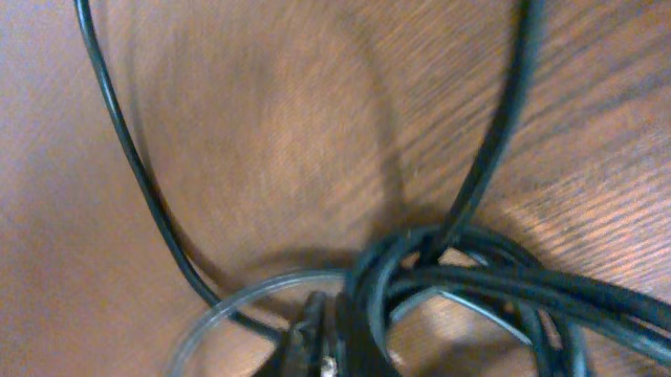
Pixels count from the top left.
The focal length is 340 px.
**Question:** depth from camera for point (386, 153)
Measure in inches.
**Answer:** That's 5.0 inches.

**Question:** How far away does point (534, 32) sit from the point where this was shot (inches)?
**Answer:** Somewhere near 4.1 inches.

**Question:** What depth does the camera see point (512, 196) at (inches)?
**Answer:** 4.3 inches from the camera.

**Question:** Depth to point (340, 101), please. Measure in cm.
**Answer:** Point (340, 101) sits about 13.3 centimetres away.

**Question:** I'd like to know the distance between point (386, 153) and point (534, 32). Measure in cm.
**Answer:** Approximately 5.9 centimetres.

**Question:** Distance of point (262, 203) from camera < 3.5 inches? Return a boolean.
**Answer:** false

